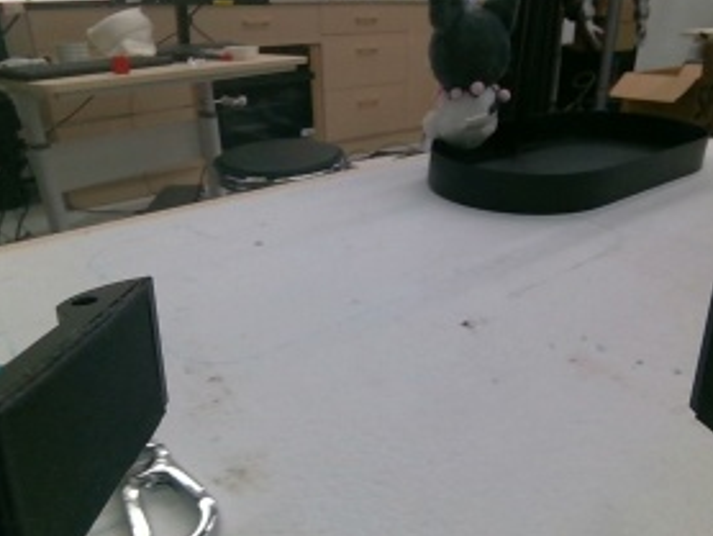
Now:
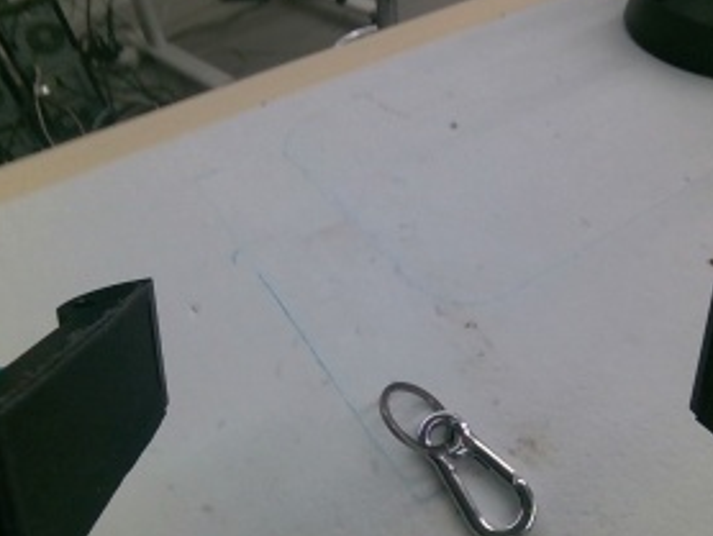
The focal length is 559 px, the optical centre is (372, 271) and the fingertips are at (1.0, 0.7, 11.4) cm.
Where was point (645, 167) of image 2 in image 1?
[421, 265]
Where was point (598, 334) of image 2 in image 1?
[342, 380]
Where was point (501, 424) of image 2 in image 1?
[214, 457]
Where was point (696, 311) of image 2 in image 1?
[439, 360]
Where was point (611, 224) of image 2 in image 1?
[379, 302]
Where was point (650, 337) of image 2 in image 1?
[392, 380]
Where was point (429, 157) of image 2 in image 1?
[226, 264]
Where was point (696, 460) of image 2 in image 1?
[413, 475]
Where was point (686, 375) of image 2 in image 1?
[420, 406]
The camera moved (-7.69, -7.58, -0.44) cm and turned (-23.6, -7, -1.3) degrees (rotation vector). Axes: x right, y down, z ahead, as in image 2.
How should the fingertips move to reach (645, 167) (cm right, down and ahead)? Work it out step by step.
In image 1: (421, 265)
Lens distortion: small
Without the rotation = (421, 265) rotated by (23.6, 7, 1.3) degrees = (503, 19)
Parallax in y = 19 - 167 = -148 px
Pixels from centre = 19 - 271 = -252 px
Depth = (focal length * move down - pixels from centre * move ahead) / parallax = (559 * (-7.58) - (-252) * (-0.44)) / (-148) = (-4237.22 - 110.88) / (-148) = -4348.1 / (-148) = 29.4 cm
Right of the camera = (x - centre x) * depth / focal length = (645 - 372) * 29.4 / 559 = 14.4 cm
Down from the camera = (y - centre y) * depth / focal length = (167 - 271) * 29.4 / 559 = -5.5 cm
From the fingertips = (right, down, depth) - fingertips = (14.4, -5.5, 29.4) - (1.0, 0.7, 11.4) = (13.4, -6.2, 18.0) cm
Between the fingers? no
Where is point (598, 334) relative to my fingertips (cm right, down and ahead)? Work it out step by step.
In image 1: (342, 380)
Lens distortion: small
Without the rotation = (342, 380) rotated by (23.6, 7, 1.3) degrees = (412, 146)
Parallax in y = 146 - 334 = -188 px
Pixels from centre = 146 - 271 = -125 px
Depth = (focal length * move down - pixels from centre * move ahead) / parallax = (559 * (-7.58) - (-125) * (-0.44)) / (-188) = (-4237.22 - 55) / (-188) = -4292.22 / (-188) = 22.8 cm
Right of the camera = (x - centre x) * depth / focal length = (598 - 372) * 22.8 / 559 = 9.2 cm
Down from the camera = (y - centre y) * depth / focal length = (334 - 271) * 22.8 / 559 = 2.6 cm
From the fingertips = (right, down, depth) - fingertips = (9.2, 2.6, 22.8) - (1.0, 0.7, 11.4) = (8.2, 1.9, 11.4) cm
Between the fingers? no
